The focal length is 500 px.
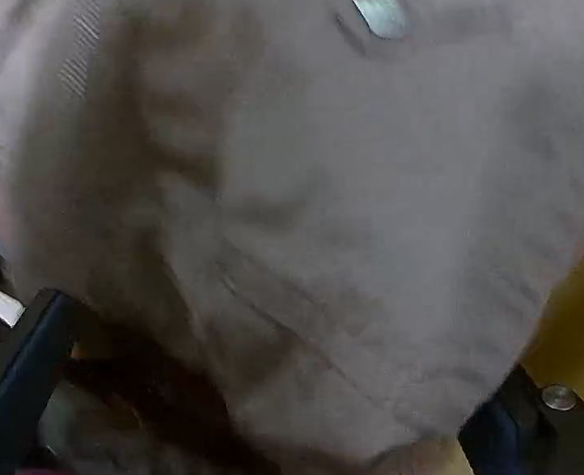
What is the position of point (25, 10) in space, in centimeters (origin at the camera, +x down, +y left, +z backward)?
(-13.3, 15.9, -24.4)

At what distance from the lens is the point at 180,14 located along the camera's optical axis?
0.491 feet

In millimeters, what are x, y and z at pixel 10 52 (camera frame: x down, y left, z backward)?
(-102, 160, -236)

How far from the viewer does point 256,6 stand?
0.139 meters

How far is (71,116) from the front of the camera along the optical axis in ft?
0.565

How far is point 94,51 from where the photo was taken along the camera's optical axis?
6.49 inches

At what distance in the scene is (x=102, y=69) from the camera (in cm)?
16.3

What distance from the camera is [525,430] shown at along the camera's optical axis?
3.06 inches

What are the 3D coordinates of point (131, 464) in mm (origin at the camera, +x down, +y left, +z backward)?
(136, 89, -261)

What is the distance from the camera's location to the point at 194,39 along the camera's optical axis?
0.481ft

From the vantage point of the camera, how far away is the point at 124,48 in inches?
6.26

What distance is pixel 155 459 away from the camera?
0.263 metres
